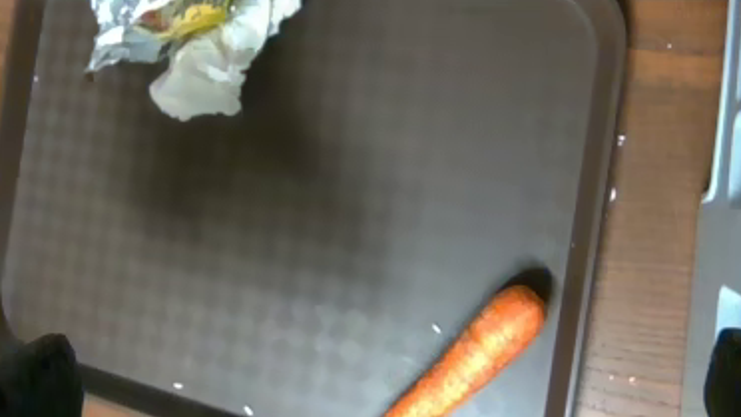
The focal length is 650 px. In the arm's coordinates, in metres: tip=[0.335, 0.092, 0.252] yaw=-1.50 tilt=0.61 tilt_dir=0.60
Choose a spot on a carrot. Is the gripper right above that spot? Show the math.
Carrot: at (500, 332)
Where the gripper would land: (546, 259)
Offset right in the image ≈ -0.019 m
Offset up in the image ≈ -0.034 m
Image right, in the arm's axes = (cos(yaw), sin(yaw)) = (cos(-1.50), sin(-1.50)) = (0.071, -0.997)
Image up, in the arm's axes = (-sin(yaw), cos(yaw)) = (0.997, 0.071)
Move = offset right × image right + offset up × image up = -0.019 × (0.071, -0.997) + (-0.034) × (0.997, 0.071) = (-0.035, 0.017) m
Goal = tip + move = (0.335, 0.092) + (-0.035, 0.017) = (0.300, 0.109) m
Length of the move = √((-0.035)² + 0.017²) = 0.039 m
Lined up (within 0.02 m)? 0.039 ≥ 0.02, so no
